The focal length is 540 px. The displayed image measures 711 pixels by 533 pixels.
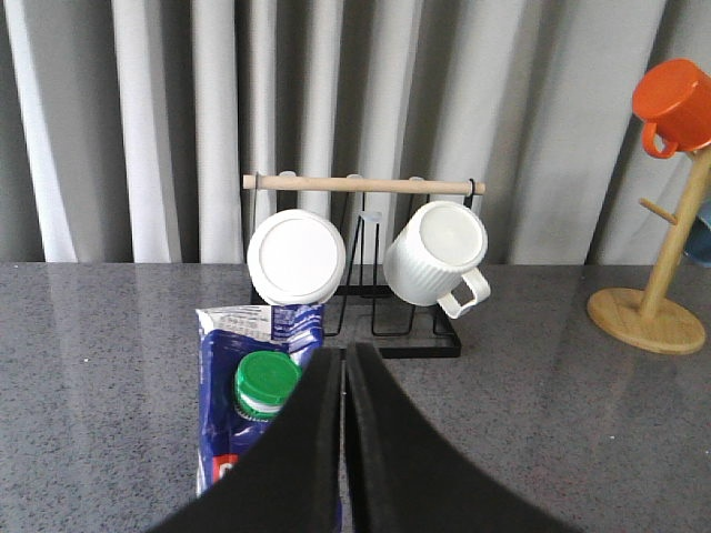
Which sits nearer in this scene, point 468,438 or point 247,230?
point 468,438

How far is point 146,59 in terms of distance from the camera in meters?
0.60

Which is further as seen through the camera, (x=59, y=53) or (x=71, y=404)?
(x=59, y=53)

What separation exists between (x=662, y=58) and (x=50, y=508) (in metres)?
0.80

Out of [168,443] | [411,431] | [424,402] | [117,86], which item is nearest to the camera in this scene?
[411,431]

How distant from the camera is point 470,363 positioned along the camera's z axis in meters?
0.58

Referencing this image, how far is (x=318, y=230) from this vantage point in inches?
18.75

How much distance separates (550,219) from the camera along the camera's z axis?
0.78 metres

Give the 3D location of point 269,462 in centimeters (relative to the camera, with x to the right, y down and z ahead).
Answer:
(-1.1, 2.8, 7.1)

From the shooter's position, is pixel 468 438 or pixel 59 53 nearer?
pixel 468 438

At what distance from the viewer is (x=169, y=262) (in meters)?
0.71

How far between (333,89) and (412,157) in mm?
156

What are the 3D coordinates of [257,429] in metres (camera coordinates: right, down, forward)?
(-0.043, 0.082, 0.238)

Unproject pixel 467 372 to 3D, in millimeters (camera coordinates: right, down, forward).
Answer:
(115, 135, 563)

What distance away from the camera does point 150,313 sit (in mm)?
608

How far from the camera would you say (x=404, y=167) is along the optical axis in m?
0.73

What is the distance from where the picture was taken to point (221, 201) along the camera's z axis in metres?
0.68

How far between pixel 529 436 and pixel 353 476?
1.488ft

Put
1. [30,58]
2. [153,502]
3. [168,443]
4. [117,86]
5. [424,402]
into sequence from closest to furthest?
[153,502] → [168,443] → [424,402] → [30,58] → [117,86]

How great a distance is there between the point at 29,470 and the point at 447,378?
1.209 feet

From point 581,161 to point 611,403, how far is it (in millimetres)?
330

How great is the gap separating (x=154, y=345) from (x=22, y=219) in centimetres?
29.3

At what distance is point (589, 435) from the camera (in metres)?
0.50
